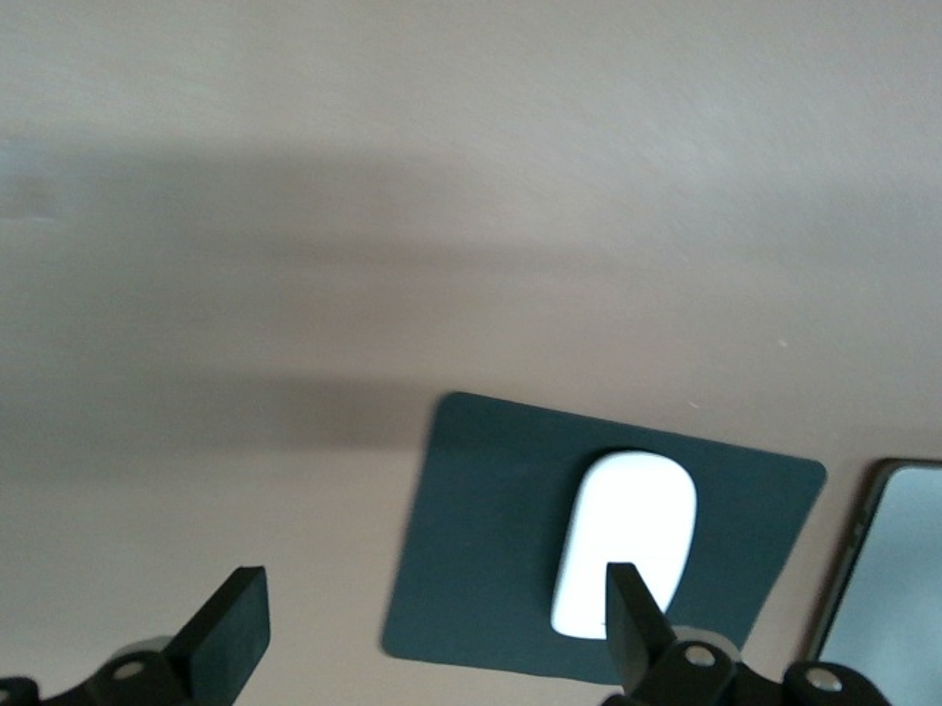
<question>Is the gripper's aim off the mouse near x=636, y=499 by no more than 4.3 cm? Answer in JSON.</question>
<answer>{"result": false}</answer>
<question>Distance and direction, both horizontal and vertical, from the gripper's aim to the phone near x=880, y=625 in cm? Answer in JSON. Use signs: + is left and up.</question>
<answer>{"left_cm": -24.1, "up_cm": -10.3}</answer>
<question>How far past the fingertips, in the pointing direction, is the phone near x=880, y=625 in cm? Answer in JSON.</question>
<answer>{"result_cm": 15.0}</answer>
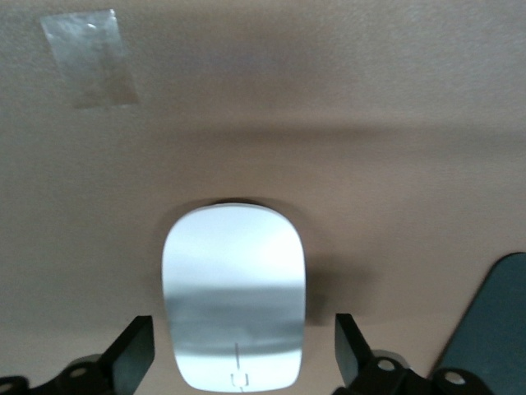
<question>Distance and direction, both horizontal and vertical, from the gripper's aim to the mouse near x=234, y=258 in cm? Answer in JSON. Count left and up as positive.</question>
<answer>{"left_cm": 0.2, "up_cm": 4.1}</answer>
